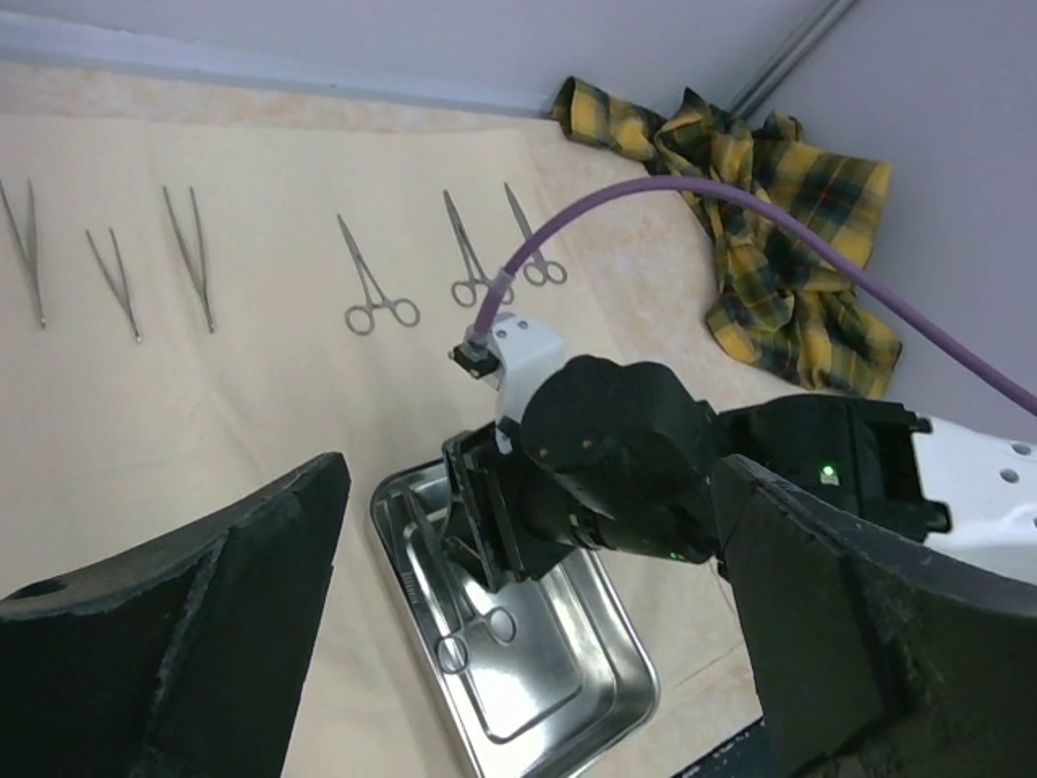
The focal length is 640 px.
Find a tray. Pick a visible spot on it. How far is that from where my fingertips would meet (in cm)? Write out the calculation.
Where the fingertips would meet: pixel (530, 471), depth ≈ 14.9 cm
Tray: pixel (541, 671), depth ≈ 48.7 cm
Ahead = object depth − fingertip depth = 48.7 − 14.9 = 33.8 cm
Right of the fingertips ≈ 1.1 cm
Down from the fingertips ≈ 19.8 cm
Total distance = √(ahead² + right² + down²) = √(33.8² + 1.1² + 19.8²) = 39.2 cm
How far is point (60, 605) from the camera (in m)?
0.07
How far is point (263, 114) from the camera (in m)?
0.60
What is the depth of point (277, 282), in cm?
53.1
